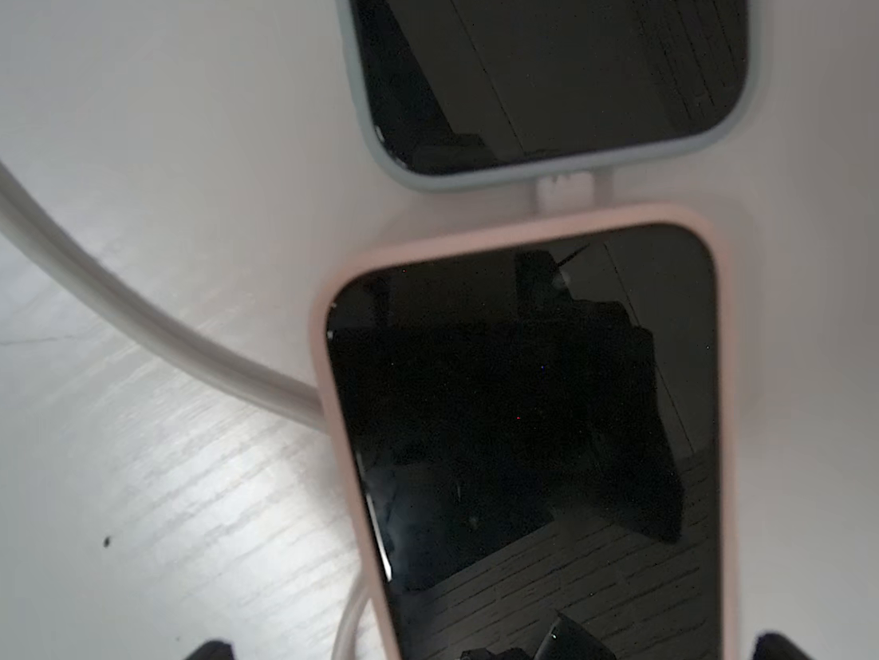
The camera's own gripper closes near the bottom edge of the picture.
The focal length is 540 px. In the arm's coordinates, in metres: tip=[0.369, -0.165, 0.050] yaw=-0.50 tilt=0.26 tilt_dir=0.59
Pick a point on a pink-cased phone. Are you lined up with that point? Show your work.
Pink-cased phone: pixel (523, 454)
Spot straight below the gripper: (488, 568)
Offset right in the picture ≈ 0.008 m
Offset up in the picture ≈ 0.025 m
Picture right, in the arm's axes = (cos(yaw), sin(yaw)) = (cos(-0.50), sin(-0.50)) = (0.878, -0.479)
Picture up, in the arm's axes = (-sin(yaw), cos(yaw)) = (0.479, 0.878)
Move = offset right × picture right + offset up × picture up = 0.008 × (0.878, -0.479) + 0.025 × (0.479, 0.878) = (0.019, 0.018) m
Target = tip + move = (0.369, -0.165) + (0.019, 0.018) = (0.388, -0.147) m
Distance to move = √(0.019² + 0.018²) = 0.026 m
Lined up (within 0.02 m)? 0.026 ≥ 0.02, so no
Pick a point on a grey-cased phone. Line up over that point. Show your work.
Grey-cased phone: pixel (549, 15)
Spot straight below the gripper: (488, 568)
Offset right in the picture ≈ 0.012 m
Offset up in the picture ≈ 0.102 m
Picture right, in the arm's axes = (cos(yaw), sin(yaw)) = (cos(-0.50), sin(-0.50)) = (0.878, -0.479)
Picture up, in the arm's axes = (-sin(yaw), cos(yaw)) = (0.479, 0.878)
Move = offset right × picture right + offset up × picture up = 0.012 × (0.878, -0.479) + 0.102 × (0.479, 0.878) = (0.059, 0.084) m
Target = tip + move = (0.369, -0.165) + (0.059, 0.084) = (0.428, -0.081) m
Distance to move = √(0.059² + 0.084²) = 0.103 m
Lined up before the move (within 0.02 m)? 0.103 ≥ 0.02, so no
